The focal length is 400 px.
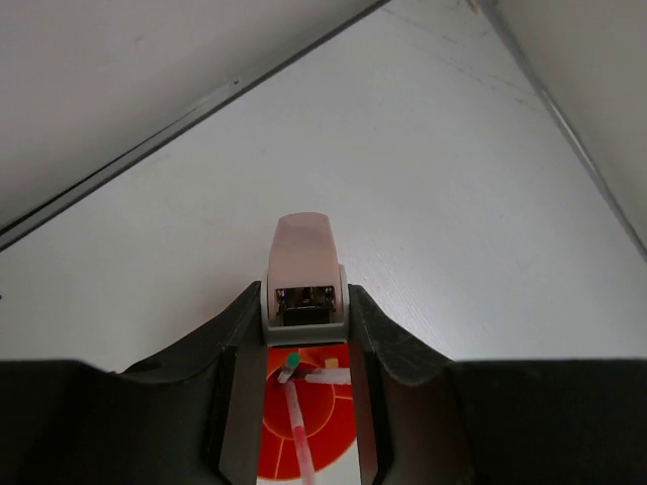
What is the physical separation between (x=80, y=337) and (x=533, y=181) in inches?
22.13

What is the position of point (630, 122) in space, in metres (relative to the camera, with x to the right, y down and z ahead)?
(0.380, -0.157, 0.489)

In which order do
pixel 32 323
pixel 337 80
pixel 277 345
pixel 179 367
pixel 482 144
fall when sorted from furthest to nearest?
pixel 482 144 > pixel 337 80 > pixel 32 323 > pixel 277 345 > pixel 179 367

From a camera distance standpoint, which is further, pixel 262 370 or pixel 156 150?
pixel 156 150

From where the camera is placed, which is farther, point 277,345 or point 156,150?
point 156,150

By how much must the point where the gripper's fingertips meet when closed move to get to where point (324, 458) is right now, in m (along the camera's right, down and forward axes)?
(0.004, 0.168, 0.195)

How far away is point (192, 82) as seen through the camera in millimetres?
406

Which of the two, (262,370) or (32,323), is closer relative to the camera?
(262,370)

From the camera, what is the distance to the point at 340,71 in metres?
0.459

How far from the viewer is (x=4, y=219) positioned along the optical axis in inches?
14.76

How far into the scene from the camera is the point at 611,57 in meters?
0.461

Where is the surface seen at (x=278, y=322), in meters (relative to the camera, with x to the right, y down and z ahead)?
(-0.015, 0.023, 0.124)

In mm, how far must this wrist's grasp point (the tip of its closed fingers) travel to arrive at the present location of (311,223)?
28

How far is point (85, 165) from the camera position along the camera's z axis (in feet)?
1.287

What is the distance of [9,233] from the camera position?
14.64 inches

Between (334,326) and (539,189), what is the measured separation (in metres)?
0.506

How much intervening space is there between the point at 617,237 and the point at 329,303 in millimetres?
602

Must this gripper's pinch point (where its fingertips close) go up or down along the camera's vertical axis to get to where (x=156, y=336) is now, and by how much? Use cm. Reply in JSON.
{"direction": "down", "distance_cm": 7.2}

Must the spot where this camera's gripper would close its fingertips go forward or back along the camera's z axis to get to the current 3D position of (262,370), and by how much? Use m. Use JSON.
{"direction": "back", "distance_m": 0.047}

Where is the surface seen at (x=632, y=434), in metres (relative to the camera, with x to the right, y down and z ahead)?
(0.024, 0.014, 0.030)

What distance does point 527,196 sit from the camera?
0.521 meters

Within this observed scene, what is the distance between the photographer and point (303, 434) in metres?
0.303

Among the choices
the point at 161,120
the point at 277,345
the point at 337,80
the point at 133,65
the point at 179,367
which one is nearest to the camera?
the point at 179,367

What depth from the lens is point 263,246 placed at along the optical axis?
0.426 m

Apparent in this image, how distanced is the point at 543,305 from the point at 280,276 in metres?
0.498

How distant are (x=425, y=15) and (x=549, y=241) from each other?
0.336 metres

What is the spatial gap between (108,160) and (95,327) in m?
0.170
